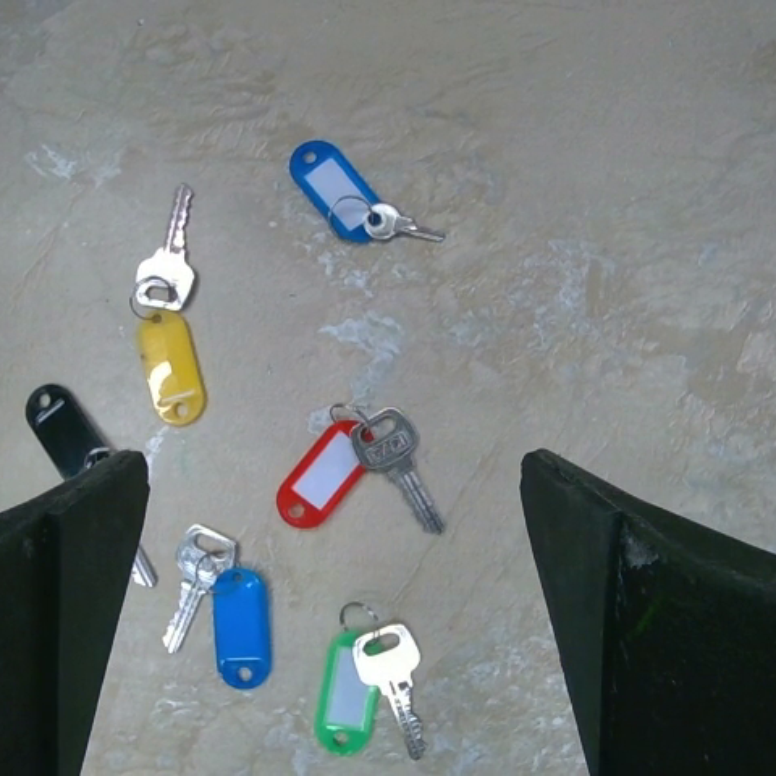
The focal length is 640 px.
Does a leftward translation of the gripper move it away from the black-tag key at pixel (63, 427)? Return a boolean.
False

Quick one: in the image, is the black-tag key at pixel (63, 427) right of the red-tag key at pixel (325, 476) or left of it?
Left

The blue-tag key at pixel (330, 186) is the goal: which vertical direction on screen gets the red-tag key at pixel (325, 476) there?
Up

